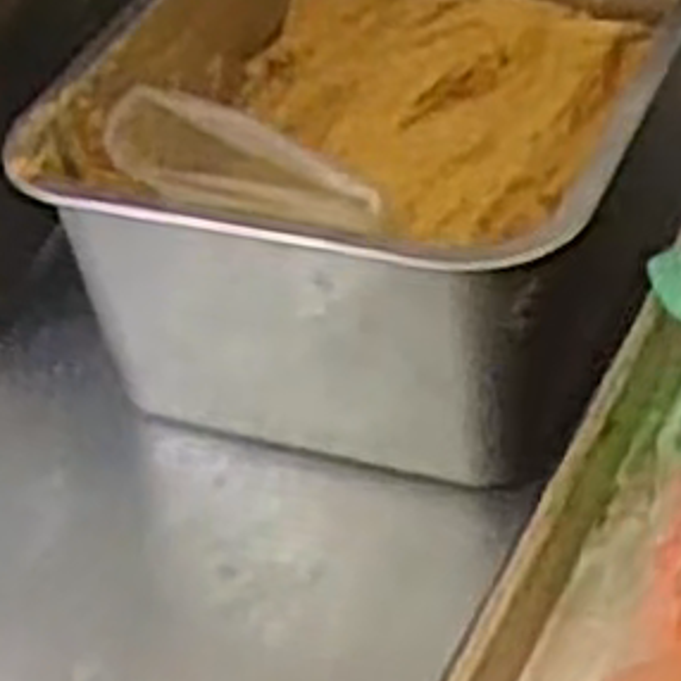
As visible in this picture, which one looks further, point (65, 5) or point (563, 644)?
point (65, 5)

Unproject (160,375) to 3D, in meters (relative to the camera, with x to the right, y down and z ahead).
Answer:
(-0.085, 0.017, 0.804)

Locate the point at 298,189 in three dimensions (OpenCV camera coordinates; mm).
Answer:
(-16, -59, 681)

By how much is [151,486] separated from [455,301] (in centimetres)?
21.8

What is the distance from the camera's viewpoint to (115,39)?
2.724 feet

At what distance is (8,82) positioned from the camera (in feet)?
2.78

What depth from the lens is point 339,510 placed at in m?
0.77

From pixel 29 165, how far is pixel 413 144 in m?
0.24

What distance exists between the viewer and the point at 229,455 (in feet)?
2.65

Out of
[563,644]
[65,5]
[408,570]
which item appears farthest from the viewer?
[65,5]

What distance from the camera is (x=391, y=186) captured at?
893mm

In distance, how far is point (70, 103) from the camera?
79.3cm

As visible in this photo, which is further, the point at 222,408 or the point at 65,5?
the point at 65,5

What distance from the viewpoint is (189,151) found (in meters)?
0.68

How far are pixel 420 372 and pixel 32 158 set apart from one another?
0.19 m

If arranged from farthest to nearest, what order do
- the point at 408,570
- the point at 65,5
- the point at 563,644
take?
the point at 65,5, the point at 408,570, the point at 563,644

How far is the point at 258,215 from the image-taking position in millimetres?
683

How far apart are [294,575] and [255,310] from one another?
0.12 metres

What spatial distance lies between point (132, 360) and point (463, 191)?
0.20 meters

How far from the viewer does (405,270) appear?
68.5 centimetres

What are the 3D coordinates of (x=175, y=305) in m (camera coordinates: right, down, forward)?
(-0.074, -0.015, 0.765)

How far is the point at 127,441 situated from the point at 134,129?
0.23m
